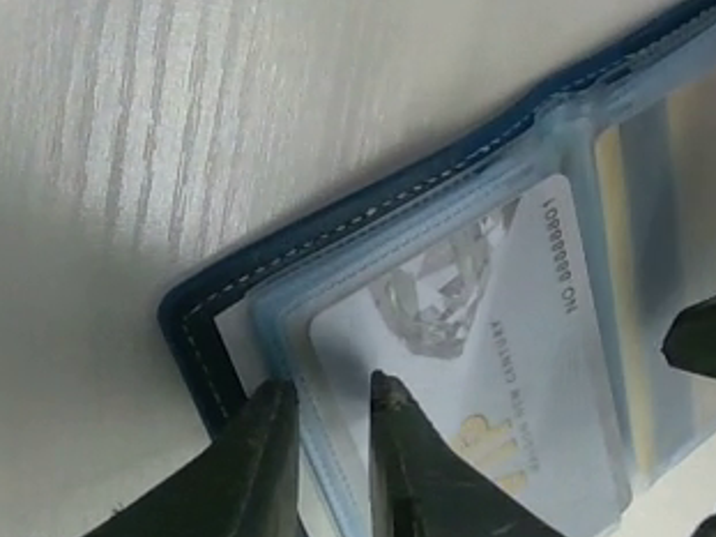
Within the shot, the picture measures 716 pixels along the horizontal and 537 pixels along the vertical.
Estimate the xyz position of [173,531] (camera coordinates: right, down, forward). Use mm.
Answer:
(-17, 24, 83)

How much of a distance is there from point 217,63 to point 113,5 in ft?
0.055

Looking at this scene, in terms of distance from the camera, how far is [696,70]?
17.4 centimetres

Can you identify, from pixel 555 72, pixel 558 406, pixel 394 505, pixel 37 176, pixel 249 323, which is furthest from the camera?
pixel 558 406

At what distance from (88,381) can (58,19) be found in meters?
0.051

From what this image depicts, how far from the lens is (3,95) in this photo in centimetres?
11.1

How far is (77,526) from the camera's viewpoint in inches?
5.34

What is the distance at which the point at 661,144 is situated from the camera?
17.6cm

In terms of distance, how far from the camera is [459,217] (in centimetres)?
15.8

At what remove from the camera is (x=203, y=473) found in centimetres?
9.9

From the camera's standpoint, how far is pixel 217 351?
13.9 cm

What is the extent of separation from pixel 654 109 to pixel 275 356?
86 mm

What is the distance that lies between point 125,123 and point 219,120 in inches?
0.55

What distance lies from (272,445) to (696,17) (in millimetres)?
120

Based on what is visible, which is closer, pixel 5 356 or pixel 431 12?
pixel 5 356

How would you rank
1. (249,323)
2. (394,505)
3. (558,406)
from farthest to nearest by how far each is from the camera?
(558,406) > (249,323) > (394,505)

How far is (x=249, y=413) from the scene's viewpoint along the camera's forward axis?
0.402 feet

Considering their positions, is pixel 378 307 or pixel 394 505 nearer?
pixel 394 505

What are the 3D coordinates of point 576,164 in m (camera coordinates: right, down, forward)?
(0.040, -0.019, 0.167)

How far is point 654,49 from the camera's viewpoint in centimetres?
17.0

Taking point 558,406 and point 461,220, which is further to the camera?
point 558,406

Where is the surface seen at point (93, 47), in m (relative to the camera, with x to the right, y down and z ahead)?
(-0.034, -0.029, 0.116)

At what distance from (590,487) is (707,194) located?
68 millimetres
